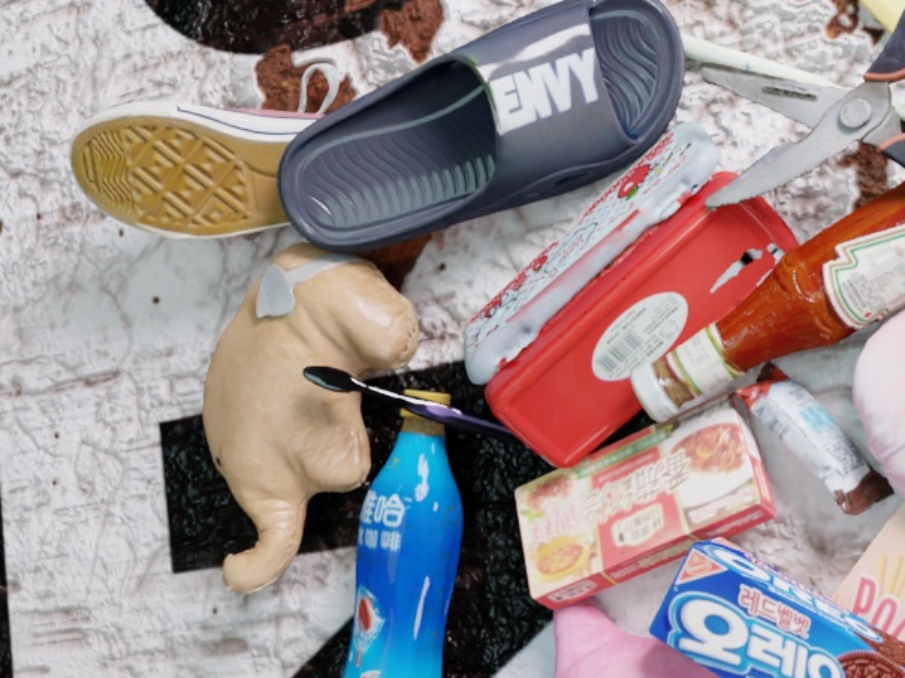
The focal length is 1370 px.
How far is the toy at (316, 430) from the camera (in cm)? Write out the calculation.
Edges: (356, 258), (230, 589)
Real span ~ 23.0 cm
Span in the image = sqrt((356 - 230)**2 + (589 - 258)**2) = 354 px
Depth = focal length * real span / span in the image = 1370 * 23.0 / 354 = 89.0 cm
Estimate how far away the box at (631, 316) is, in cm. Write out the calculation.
Edges: (490, 410), (735, 175)
Real span ~ 20.4 cm
Span in the image = sqrt((735 - 490)**2 + (410 - 175)**2) = 339 px
Depth = focal length * real span / span in the image = 1370 * 20.4 / 339 = 82.4 cm
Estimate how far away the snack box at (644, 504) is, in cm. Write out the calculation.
Edges: (524, 553), (759, 451)
Real span ~ 15.0 cm
Span in the image = sqrt((759 - 524)**2 + (553 - 451)**2) = 256 px
Depth = focal length * real span / span in the image = 1370 * 15.0 / 256 = 80.3 cm
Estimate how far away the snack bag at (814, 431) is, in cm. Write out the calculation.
Edges: (758, 379), (876, 503)
Real span ~ 9.6 cm
Span in the image = sqrt((876 - 758)**2 + (503 - 379)**2) = 171 px
Depth = focal length * real span / span in the image = 1370 * 9.6 / 171 = 76.9 cm
